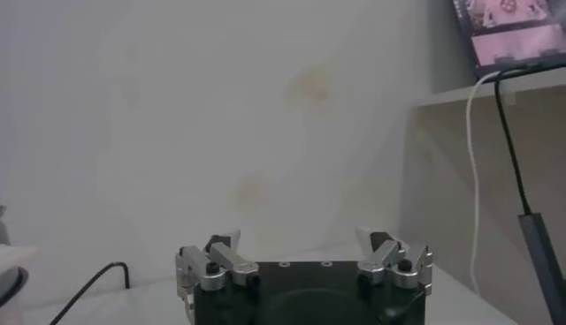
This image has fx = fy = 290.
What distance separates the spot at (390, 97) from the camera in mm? around 556 millimeters
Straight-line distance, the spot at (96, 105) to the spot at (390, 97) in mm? around 533 millimeters
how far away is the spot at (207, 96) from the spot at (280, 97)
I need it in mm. around 131 millimeters
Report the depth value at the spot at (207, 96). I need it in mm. around 518 millimeters
